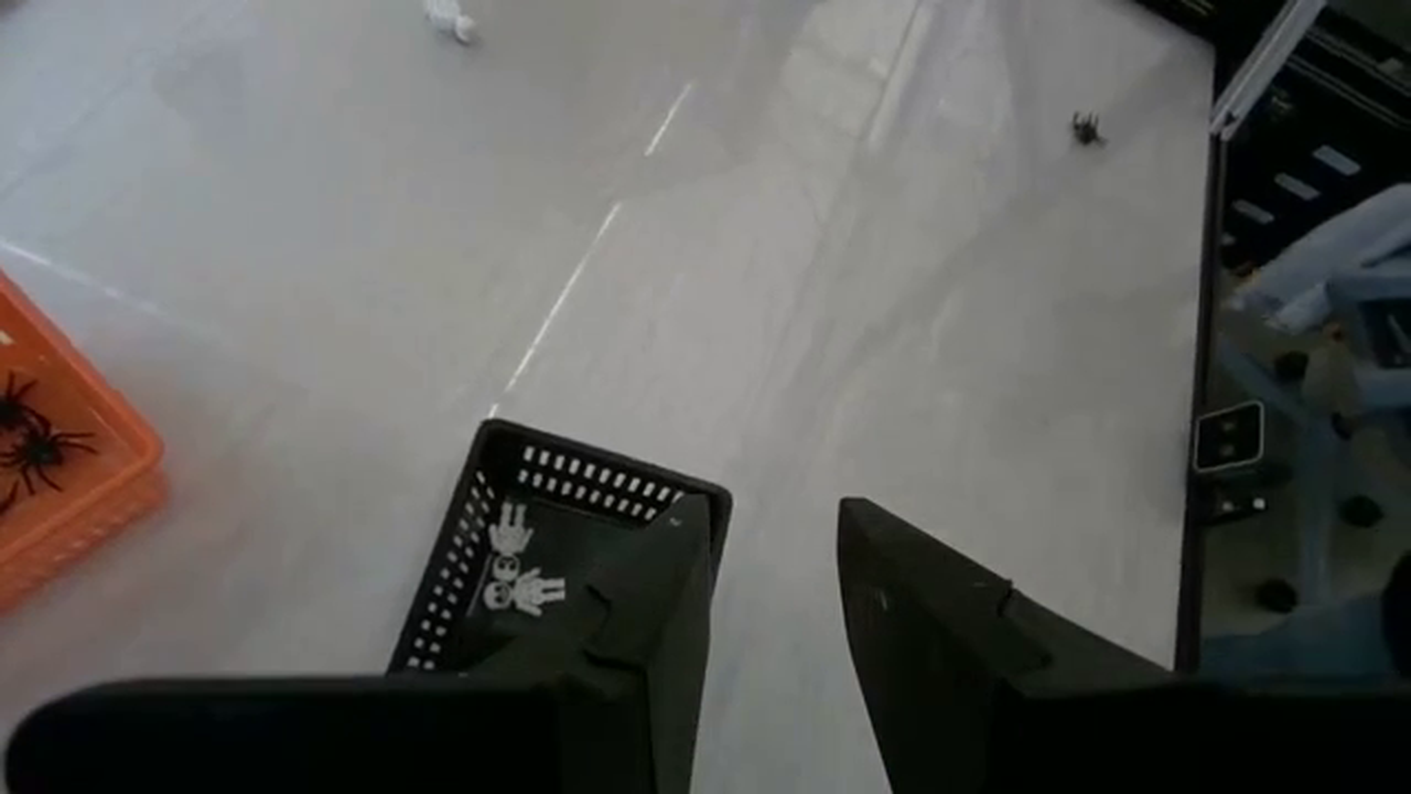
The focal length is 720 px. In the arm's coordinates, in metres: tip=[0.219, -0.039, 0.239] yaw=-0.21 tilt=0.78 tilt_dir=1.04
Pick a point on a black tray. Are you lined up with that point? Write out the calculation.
Black tray: at (589, 492)
Going straight down, the gripper lands at: (574, 637)
Gap right in the picture ≈ 0.000 m
Gap up in the picture ≈ 0.062 m
Picture right, in the arm's axes = (cos(yaw), sin(yaw)) = (cos(-0.21), sin(-0.21)) = (0.978, -0.208)
Picture up, in the arm's axes = (-sin(yaw), cos(yaw)) = (0.208, 0.978)
Move = gap right × picture right + gap up × picture up = 0.000 × (0.978, -0.208) + 0.062 × (0.208, 0.978) = (0.013, 0.061) m
Target = tip + move = (0.219, -0.039) + (0.013, 0.061) = (0.232, 0.022) m
Length of the move = √(0.013² + 0.061²) = 0.062 m
Lined up (within 0.02 m)? 0.062 ≥ 0.02, so no
